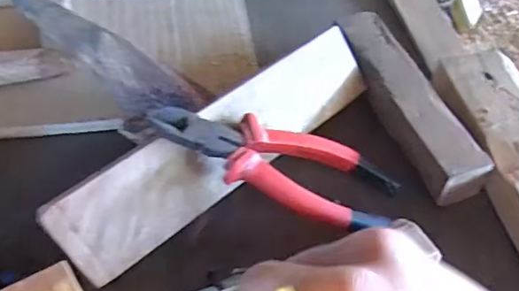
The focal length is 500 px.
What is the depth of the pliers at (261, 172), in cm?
34.9
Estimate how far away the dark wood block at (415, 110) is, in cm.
42.4
